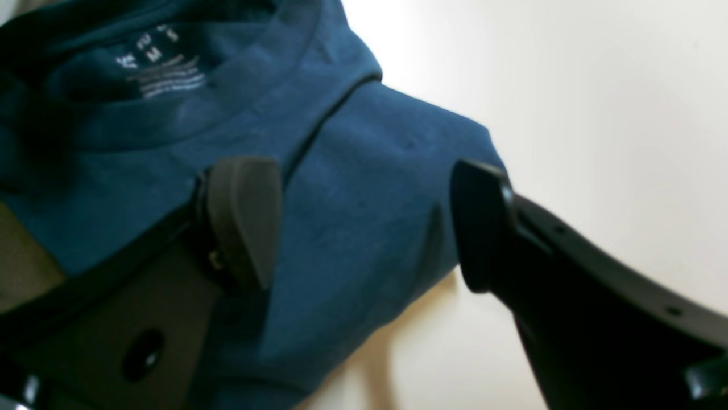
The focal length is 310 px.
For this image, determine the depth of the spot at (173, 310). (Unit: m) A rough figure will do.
0.07
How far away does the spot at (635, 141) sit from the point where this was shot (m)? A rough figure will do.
0.23
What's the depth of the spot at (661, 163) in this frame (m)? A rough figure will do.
0.23
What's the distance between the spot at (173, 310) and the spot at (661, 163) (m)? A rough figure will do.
0.32
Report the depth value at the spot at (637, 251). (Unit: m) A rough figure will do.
0.22
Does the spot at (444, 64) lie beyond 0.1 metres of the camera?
yes
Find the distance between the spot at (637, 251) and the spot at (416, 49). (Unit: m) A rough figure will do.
0.21
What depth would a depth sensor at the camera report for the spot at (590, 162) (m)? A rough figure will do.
0.22
